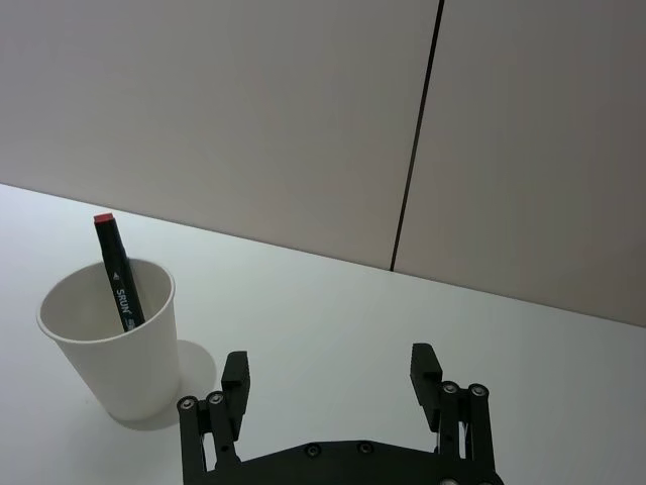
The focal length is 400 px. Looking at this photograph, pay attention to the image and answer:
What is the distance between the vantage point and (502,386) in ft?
1.239

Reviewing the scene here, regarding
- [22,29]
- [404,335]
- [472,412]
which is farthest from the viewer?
[22,29]

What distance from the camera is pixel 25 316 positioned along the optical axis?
0.418 metres

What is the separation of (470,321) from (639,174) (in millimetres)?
211

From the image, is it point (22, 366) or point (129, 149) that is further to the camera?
point (129, 149)

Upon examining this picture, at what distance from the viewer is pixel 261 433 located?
12.92 inches

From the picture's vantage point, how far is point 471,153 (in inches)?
15.36

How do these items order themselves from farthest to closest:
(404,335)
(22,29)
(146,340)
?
(22,29), (404,335), (146,340)

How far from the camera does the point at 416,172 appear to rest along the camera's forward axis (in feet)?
1.376

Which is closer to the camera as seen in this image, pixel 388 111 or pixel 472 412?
pixel 472 412

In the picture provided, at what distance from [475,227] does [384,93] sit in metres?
0.175

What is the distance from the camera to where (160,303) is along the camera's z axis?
325 mm

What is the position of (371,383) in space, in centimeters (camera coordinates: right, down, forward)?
(4.9, 13.2, 37.4)

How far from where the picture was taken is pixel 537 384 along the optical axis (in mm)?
382

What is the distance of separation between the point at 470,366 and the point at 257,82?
36.4 cm

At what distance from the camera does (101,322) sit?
32.6 cm

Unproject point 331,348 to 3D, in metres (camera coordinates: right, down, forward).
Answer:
(0.011, 0.107, 0.405)

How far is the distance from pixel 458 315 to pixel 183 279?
1.067ft

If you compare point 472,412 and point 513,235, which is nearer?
point 472,412

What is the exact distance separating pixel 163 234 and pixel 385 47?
375 mm

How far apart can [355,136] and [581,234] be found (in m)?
0.252

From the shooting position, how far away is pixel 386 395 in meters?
0.364

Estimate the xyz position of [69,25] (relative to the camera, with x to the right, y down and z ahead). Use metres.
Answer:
(-0.282, -0.244, 0.443)
